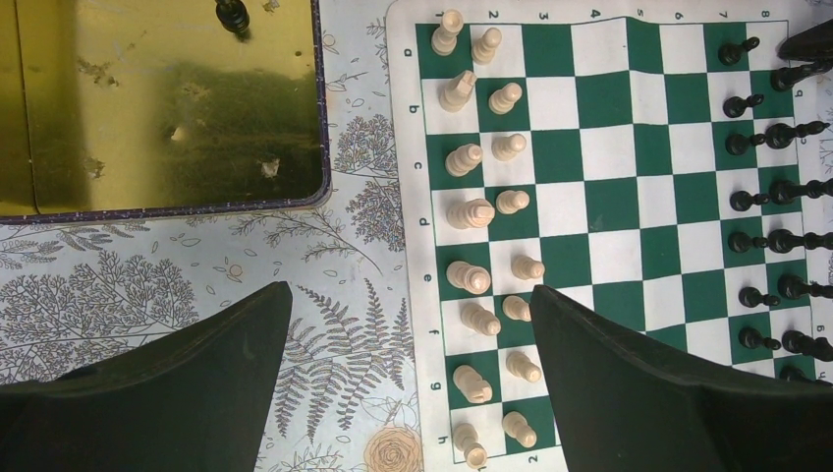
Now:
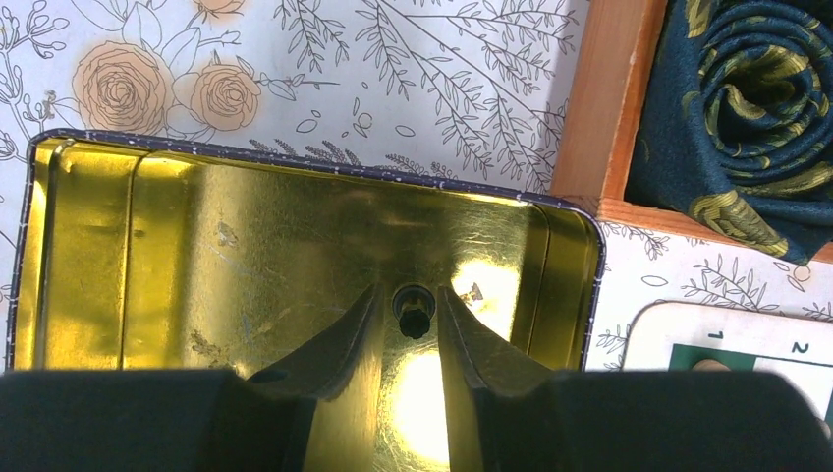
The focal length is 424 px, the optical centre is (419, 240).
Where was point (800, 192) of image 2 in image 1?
out of view
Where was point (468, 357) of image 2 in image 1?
on the gripper
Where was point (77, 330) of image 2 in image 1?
out of view
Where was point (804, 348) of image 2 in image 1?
[495, 14]
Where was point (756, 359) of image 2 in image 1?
[469, 25]
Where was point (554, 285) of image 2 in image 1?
out of view
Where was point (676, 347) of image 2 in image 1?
[417, 26]
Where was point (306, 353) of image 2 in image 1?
on the gripper
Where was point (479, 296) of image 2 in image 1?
[272, 6]
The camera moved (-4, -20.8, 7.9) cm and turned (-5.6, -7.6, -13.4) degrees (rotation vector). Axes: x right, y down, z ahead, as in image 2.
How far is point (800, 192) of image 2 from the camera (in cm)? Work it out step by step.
Same point in image 1: out of view, so can't triangulate
Estimated depth: about 13.0 cm
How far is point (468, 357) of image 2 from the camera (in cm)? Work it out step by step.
Same point in image 1: it moves with the camera, so can't triangulate
Estimated depth: about 8.4 cm
